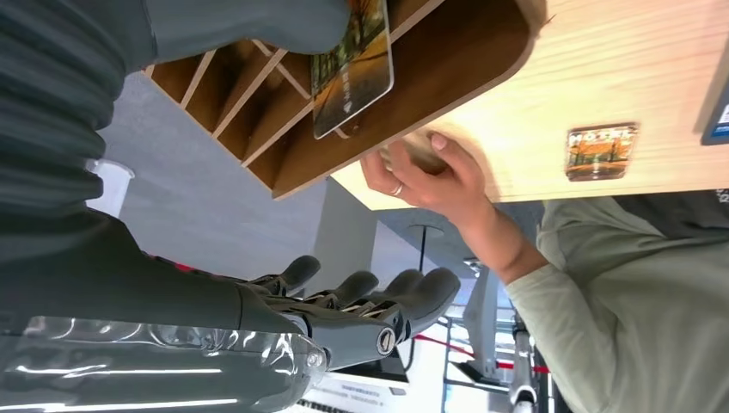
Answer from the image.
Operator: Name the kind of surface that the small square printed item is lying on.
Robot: A light wooden tabletop
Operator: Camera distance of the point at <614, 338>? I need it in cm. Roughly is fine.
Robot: 50cm
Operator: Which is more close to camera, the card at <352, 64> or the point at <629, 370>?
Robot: The card at <352, 64>
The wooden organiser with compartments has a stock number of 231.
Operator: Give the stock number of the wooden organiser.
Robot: 231
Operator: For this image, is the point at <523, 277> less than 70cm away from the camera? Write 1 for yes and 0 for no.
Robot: 1
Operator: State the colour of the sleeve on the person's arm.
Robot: The sleeve is a pale greyish green.
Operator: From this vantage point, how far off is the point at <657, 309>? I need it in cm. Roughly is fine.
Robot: 51cm
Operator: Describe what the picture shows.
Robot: A dark robotic hand holds a printed card by a wooden compartmented organiser, while a person wearing a ring rests a hand at the edge of a table.
